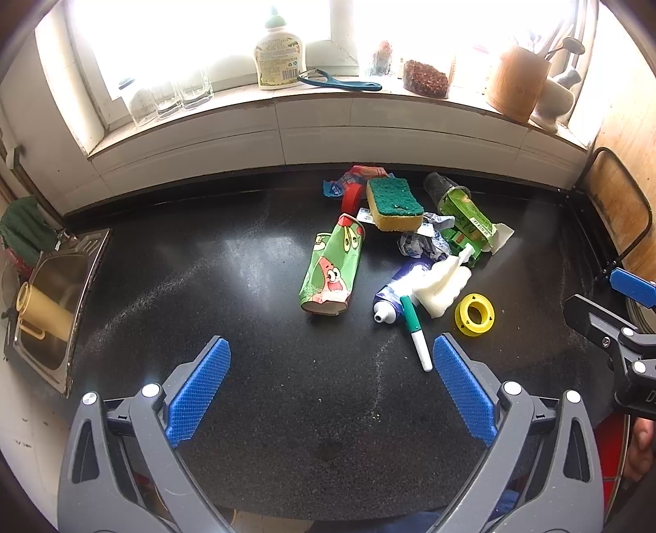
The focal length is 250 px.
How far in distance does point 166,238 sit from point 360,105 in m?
0.393

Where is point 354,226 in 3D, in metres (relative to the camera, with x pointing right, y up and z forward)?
(0.034, 0.053, 0.332)

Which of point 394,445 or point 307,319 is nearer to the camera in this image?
point 394,445

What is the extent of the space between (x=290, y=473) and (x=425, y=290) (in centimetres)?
27.1

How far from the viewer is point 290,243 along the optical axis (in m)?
0.367

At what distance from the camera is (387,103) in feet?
1.000

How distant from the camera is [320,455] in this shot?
0.729ft

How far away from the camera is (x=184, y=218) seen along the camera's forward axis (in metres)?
0.409

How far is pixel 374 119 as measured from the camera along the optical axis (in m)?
0.331

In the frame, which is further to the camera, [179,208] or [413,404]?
[179,208]

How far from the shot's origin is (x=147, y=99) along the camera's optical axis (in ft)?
0.958

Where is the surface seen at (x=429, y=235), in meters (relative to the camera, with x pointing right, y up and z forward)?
(0.135, 0.042, 0.318)

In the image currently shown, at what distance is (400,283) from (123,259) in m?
0.495

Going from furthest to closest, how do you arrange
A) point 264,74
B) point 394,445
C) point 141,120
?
point 141,120, point 264,74, point 394,445

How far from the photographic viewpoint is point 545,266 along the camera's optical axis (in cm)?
33.0

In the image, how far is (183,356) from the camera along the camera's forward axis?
28.1cm

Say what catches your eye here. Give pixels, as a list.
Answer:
- steel sink (62, 295)
